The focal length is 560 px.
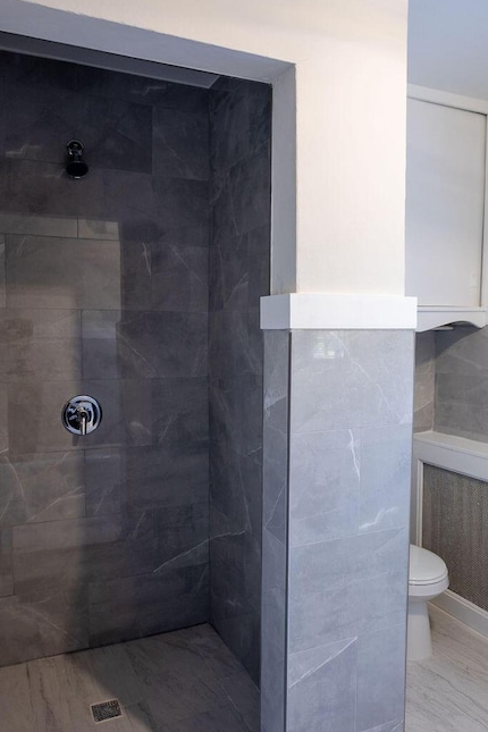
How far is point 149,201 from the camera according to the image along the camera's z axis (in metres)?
2.32

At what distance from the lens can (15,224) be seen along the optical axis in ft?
6.94

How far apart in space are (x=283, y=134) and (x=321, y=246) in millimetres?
308

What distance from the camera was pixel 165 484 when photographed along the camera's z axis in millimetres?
2441

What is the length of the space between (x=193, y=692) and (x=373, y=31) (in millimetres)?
2234

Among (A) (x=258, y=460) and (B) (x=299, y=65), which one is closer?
(B) (x=299, y=65)

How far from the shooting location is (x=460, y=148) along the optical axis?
2.52 m

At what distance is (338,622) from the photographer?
151 cm

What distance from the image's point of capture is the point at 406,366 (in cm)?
156

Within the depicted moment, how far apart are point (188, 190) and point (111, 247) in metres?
0.42

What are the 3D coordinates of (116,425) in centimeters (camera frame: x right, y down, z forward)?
(-53, 25, 233)

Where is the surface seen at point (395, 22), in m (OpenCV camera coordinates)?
(0.40, -0.90, 1.48)

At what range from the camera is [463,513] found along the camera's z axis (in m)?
2.61

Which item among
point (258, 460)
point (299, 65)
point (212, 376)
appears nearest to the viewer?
point (299, 65)

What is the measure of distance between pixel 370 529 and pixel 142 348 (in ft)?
4.06

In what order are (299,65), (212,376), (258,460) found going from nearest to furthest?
(299,65)
(258,460)
(212,376)

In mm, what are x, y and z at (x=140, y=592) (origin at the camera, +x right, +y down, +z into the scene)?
(-449, 979, 2420)

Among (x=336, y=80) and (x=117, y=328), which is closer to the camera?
(x=336, y=80)

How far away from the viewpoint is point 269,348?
4.99 feet

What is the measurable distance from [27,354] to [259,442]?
96 cm

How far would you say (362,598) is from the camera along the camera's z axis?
1.54 metres

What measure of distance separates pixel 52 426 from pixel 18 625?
81cm
